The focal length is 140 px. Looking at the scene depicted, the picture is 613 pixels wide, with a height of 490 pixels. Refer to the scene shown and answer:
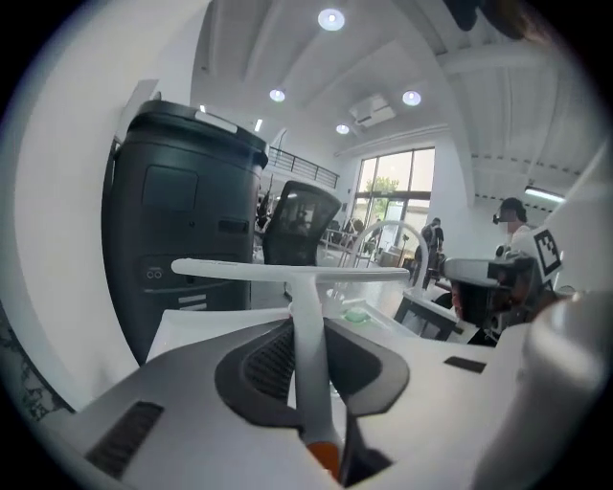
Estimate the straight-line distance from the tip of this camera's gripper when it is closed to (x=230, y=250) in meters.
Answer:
0.488

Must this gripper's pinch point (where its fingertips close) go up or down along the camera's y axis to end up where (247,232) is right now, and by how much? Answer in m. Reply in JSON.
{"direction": "up", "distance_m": 0.111}

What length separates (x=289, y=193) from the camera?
2.470 feet

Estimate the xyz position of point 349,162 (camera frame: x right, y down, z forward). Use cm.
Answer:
(191.1, -376.6, 578.2)

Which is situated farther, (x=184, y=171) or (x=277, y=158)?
(x=277, y=158)

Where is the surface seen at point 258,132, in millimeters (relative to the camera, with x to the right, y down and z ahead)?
(-1863, -4423, 4599)

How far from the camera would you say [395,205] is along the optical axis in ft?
14.537

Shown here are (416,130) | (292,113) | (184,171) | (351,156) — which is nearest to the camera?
(184,171)

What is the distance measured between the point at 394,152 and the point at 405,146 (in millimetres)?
531

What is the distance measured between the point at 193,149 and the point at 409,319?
1.420m

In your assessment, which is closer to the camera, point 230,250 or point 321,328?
point 321,328

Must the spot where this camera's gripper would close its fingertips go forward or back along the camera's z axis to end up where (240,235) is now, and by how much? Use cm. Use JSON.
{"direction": "forward", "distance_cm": 41.8}

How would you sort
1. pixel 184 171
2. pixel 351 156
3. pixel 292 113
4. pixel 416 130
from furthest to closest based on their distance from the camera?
pixel 351 156
pixel 292 113
pixel 416 130
pixel 184 171

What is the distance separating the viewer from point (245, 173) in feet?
1.546

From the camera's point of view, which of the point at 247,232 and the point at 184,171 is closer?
the point at 184,171

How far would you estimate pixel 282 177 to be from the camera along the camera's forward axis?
5344 mm

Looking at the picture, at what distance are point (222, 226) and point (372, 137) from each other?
6204 millimetres

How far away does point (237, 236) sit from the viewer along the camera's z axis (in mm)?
512

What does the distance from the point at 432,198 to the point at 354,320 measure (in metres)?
4.748

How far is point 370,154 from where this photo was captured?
498.5 cm

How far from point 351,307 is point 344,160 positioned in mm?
7102

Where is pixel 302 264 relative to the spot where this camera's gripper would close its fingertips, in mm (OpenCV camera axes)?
(-38, 83, 952)

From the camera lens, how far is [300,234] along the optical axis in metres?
0.978

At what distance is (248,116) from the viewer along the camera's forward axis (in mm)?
4100

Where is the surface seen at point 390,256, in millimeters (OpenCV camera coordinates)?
(2546, 294, 4020)

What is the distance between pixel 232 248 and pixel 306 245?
63.8 cm

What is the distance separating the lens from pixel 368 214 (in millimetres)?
5267
